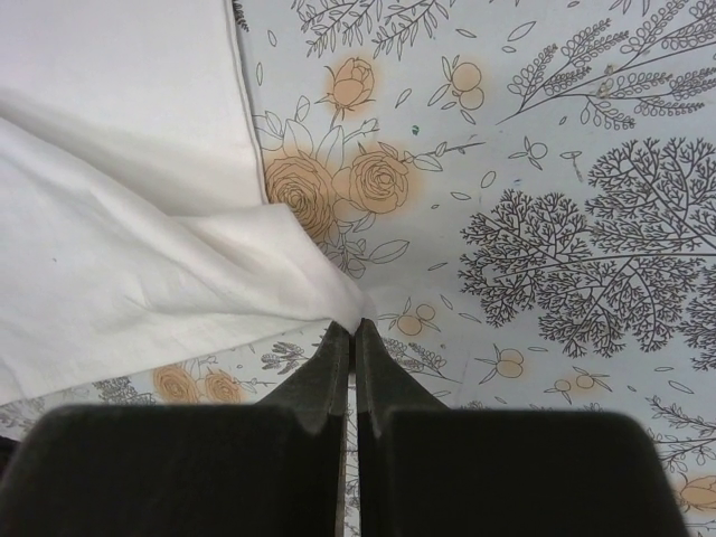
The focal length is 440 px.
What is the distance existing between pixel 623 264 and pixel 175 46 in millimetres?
206

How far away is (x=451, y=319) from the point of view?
0.639ft

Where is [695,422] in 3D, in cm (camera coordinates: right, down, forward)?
(13.2, 5.8, 17.0)

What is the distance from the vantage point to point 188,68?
0.638 feet

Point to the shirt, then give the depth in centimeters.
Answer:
[112,256], 26.0 centimeters

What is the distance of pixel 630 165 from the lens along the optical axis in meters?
0.15

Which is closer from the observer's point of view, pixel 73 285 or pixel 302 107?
pixel 302 107

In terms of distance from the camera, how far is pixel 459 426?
33 millimetres

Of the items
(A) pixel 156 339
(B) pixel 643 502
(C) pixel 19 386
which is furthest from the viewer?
(C) pixel 19 386

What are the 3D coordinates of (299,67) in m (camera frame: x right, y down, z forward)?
(-0.024, -0.084, 0.178)

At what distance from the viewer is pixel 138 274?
0.26 metres

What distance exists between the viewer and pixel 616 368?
17.4cm

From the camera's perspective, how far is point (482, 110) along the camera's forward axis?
158 mm

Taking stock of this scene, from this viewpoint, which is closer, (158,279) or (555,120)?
(555,120)

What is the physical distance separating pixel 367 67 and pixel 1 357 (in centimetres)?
39.7

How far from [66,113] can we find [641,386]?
30.5 centimetres

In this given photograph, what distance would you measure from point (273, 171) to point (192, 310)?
0.10m

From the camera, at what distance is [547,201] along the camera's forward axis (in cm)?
16.1
